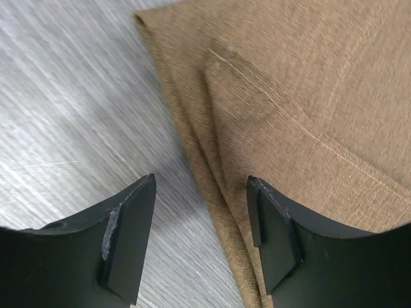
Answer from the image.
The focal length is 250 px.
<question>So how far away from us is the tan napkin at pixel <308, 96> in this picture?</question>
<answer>Roughly 17.3 cm</answer>
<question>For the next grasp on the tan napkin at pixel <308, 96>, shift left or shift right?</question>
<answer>Right</answer>
